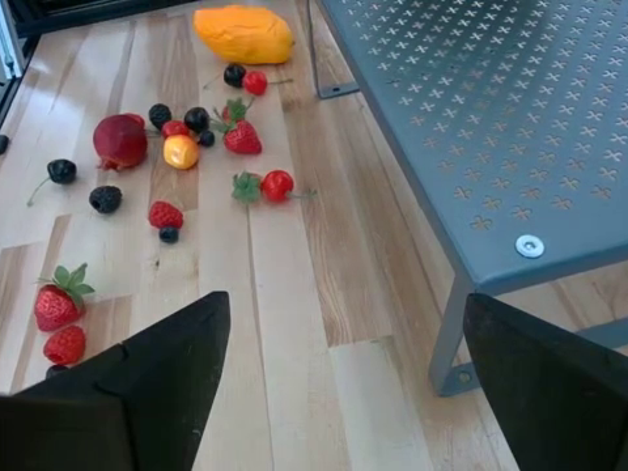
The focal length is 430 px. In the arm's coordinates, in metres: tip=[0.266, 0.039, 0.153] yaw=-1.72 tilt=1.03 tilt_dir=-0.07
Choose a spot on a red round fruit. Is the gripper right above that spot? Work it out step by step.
Red round fruit: pixel (121, 140)
Going straight down, the gripper lands at: (368, 451)
Gap right in the picture: about -0.201 m
Gap up in the picture: about 0.251 m
Picture right, in the arm's axes = (cos(yaw), sin(yaw)) = (cos(-1.72), sin(-1.72)) = (-0.149, -0.989)
Picture up, in the arm's axes = (-sin(yaw), cos(yaw)) = (0.989, -0.149)
Move = gap right * picture right + gap up * picture up = -0.201 * (-0.149, -0.989) + 0.251 * (0.989, -0.149) = (0.278, 0.161) m
Goal = tip + move = (0.266, 0.039) + (0.278, 0.161) = (0.544, 0.200) m
Length of the move = sqrt(0.278^2 + 0.161^2) = 0.321 m
Lined up (within 0.02 m)? 0.321 >= 0.02, so no
